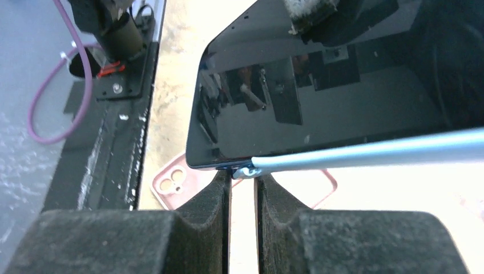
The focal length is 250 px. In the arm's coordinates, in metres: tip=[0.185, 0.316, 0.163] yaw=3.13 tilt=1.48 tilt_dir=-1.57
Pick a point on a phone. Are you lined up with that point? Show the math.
Phone: pixel (372, 93)
Where the gripper would land if it went straight down: (244, 166)
Error right in the image ≈ 0.043 m
Error up in the image ≈ -0.024 m, after correcting for the viewing angle (in raw pixels, the point is above the landing spot)
Image right, in the arm's axes = (cos(yaw), sin(yaw)) = (cos(3.13), sin(3.13)) = (-1.000, 0.012)
Image up, in the arm's axes = (-sin(yaw), cos(yaw)) = (-0.012, -1.000)
Move = error right × image right + error up × image up = 0.043 × (-1.000, 0.012) + (-0.024) × (-0.012, -1.000) = (-0.043, 0.025) m
Goal = tip + move = (0.185, 0.316) + (-0.043, 0.025) = (0.142, 0.341) m
Distance to move = √((-0.043)² + 0.025²) = 0.050 m
Lined up (within 0.02 m)? 0.050 ≥ 0.02, so no
